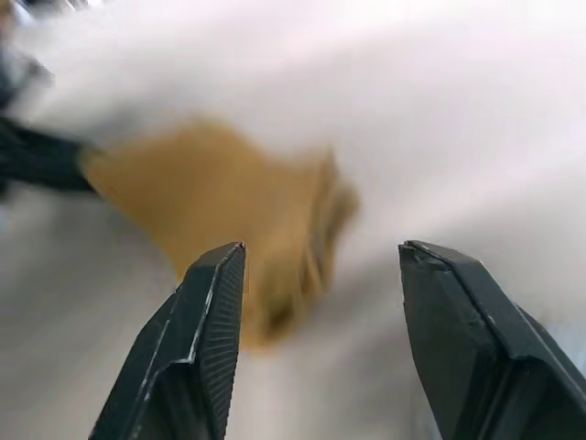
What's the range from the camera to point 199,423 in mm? 64
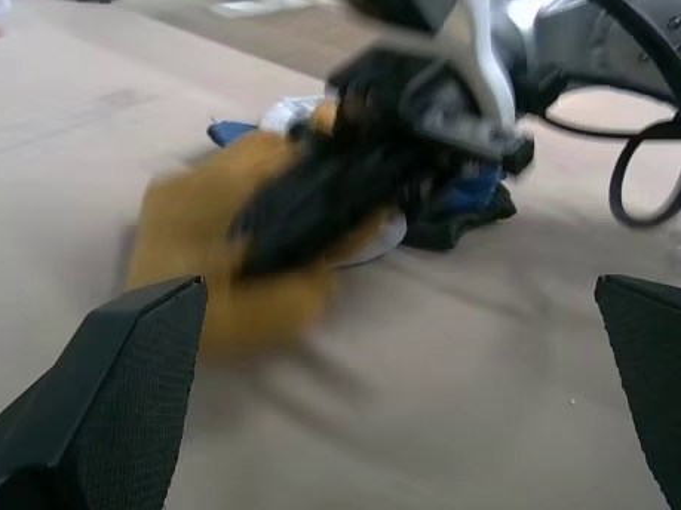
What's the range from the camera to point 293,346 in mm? 233
